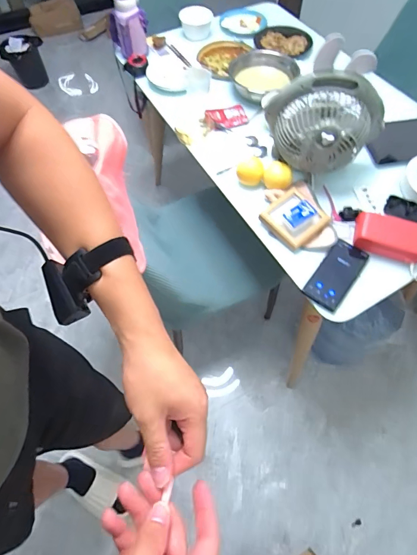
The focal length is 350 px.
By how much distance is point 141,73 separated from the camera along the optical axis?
1.072m

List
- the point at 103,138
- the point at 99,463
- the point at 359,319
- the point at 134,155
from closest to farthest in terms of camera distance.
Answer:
the point at 103,138
the point at 359,319
the point at 99,463
the point at 134,155

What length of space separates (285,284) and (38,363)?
106.7 centimetres

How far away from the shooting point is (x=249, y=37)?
1.205 meters

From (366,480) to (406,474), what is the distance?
140 mm

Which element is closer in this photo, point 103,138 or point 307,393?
point 103,138

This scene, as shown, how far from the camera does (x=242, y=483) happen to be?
4.057ft

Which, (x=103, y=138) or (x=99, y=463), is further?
(x=99, y=463)

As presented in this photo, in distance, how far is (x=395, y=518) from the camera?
1.158 meters

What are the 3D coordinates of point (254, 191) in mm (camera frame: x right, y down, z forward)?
(119, -222, 873)

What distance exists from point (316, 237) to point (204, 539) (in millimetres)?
639

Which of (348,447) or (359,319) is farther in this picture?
(348,447)

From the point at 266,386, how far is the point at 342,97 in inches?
41.55

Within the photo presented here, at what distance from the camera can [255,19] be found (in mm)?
1202

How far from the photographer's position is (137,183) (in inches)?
75.77

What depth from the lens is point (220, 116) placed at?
1.009 meters

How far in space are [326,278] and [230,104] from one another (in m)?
0.638

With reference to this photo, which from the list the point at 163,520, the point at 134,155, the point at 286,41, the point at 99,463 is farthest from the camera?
the point at 134,155

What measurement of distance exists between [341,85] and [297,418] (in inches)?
44.07

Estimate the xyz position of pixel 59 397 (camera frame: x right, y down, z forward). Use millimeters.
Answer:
(-262, 208, 630)

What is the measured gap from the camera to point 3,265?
64.41 inches

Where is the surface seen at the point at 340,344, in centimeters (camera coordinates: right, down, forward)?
(45.0, 22.3, 119.4)

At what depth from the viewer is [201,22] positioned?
1.179 meters
